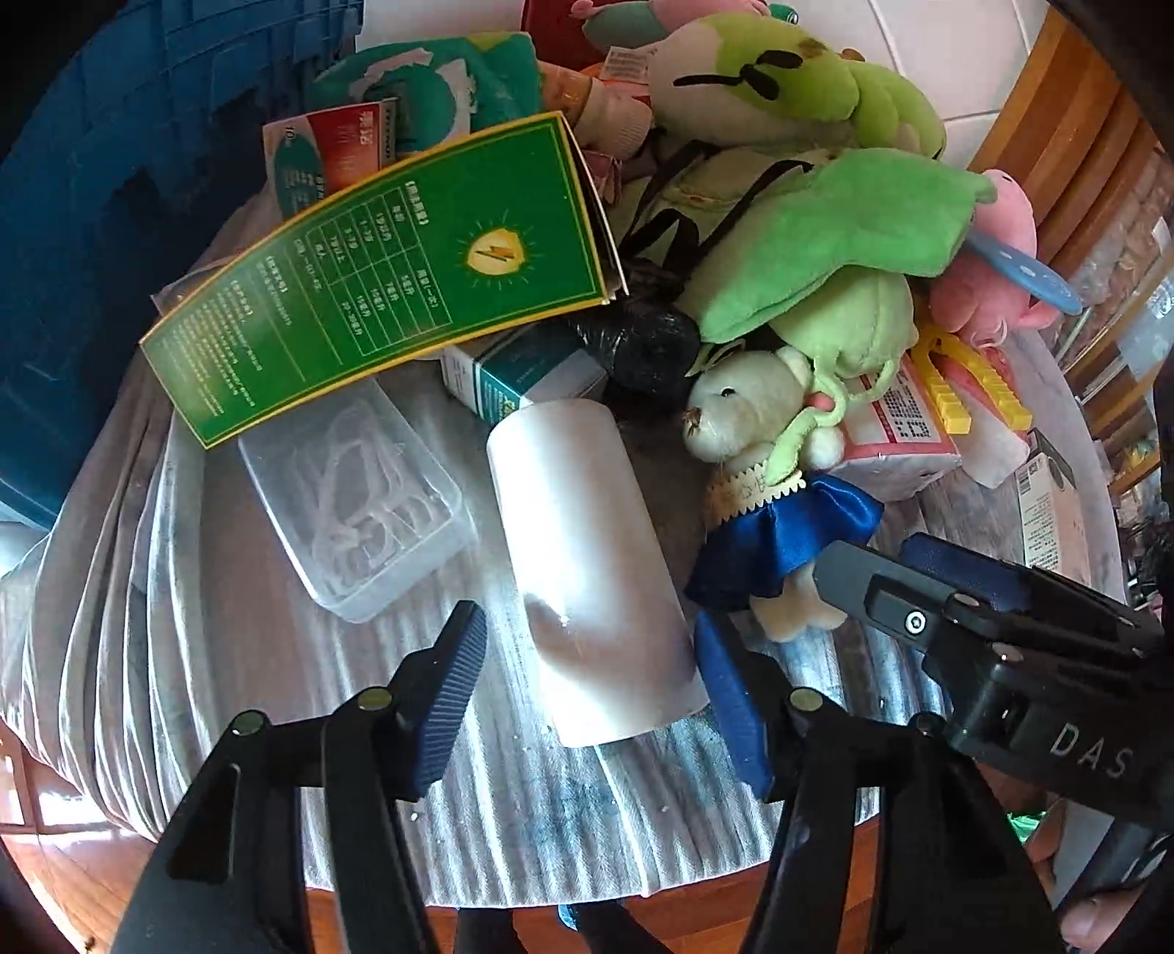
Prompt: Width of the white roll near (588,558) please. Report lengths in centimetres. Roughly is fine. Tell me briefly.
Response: In reality, the white roll near (588,558) is 4 cm wide.

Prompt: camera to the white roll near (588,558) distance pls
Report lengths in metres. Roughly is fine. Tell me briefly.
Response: The depth of the white roll near (588,558) is 0.11 m.

